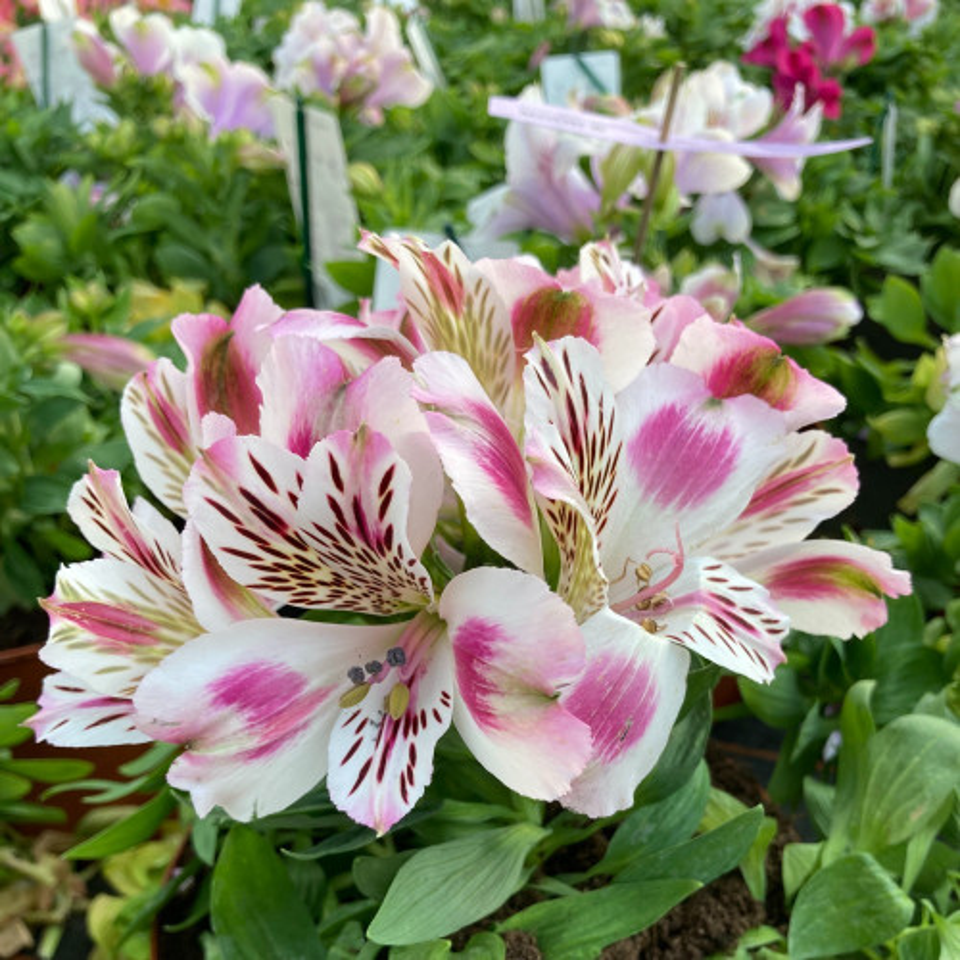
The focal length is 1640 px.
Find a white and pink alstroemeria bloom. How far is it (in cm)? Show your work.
Pixel: (356, 669)
Edge pixels: (191, 515), (582, 765)
Apparent span = sqrt((582 - 191)^2 + (765 - 515)^2) = 464 px
Physical span ≈ 7.7 cm
Distance = focal length * physical span / apparent span = 1640 * 7.7 / 464 = 27.2 cm
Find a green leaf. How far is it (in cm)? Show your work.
Pixel: (454, 884)
Edge pixels: (367, 936), (544, 830)
Apparent span = sqrt((544 - 367)^2 + (936 - 830)^2) = 206 px
Physical span ≈ 3.8 cm
Distance = focal length * physical span / apparent span = 1640 * 3.8 / 206 = 30.3 cm
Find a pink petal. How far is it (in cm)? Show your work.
Pixel: (254, 709)
Edge pixels: (169, 770), (394, 626)
Apparent span = sqrt((394 - 169)^2 + (770 - 626)^2) = 267 px
Physical span ≈ 4.5 cm
Distance = focal length * physical span / apparent span = 1640 * 4.5 / 267 = 27.6 cm
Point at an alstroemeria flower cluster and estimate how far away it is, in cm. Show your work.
Pixel: (392, 536)
Edge pixels: (54, 621), (845, 459)
Apparent span = sqrt((845 - 54)^2 + (621 - 459)^2) = 807 px
Physical span ≈ 13.9 cm
Distance = focal length * physical span / apparent span = 1640 * 13.9 / 807 = 28.2 cm
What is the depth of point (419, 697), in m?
0.282
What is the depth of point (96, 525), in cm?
30.1
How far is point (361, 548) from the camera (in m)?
0.272
